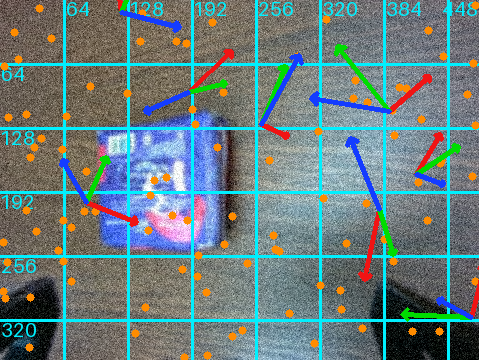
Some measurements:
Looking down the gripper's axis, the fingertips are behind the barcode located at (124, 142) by 23 centimetres.
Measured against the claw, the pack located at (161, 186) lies left.
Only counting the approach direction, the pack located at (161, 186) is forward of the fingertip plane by 19 centimetres.
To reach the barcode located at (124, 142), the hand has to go left.
